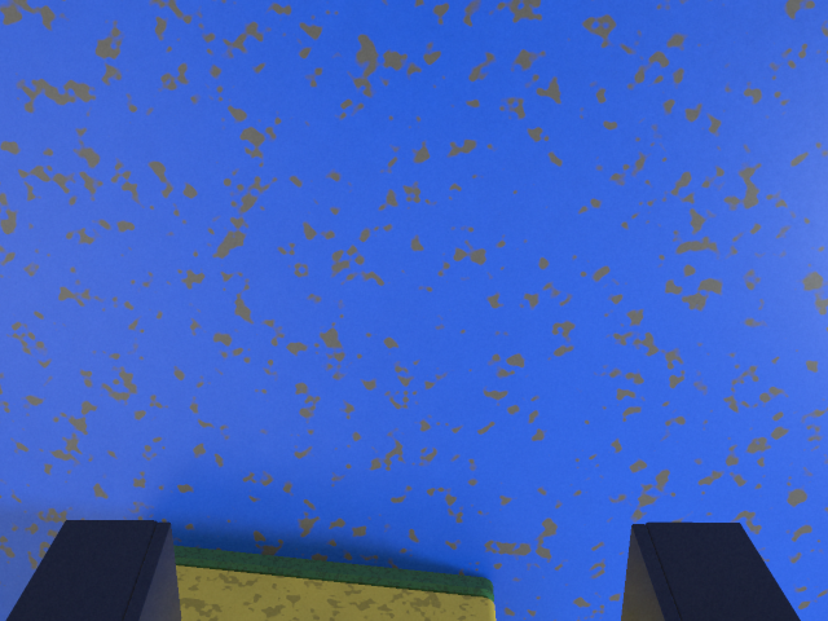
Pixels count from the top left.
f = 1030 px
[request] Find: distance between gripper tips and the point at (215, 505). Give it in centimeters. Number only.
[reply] 14.3
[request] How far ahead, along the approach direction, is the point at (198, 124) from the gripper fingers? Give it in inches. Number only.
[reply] 4.5
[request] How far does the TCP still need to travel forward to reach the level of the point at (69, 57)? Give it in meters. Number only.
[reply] 0.115
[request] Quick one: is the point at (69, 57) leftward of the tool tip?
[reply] yes
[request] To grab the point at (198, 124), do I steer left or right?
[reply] left
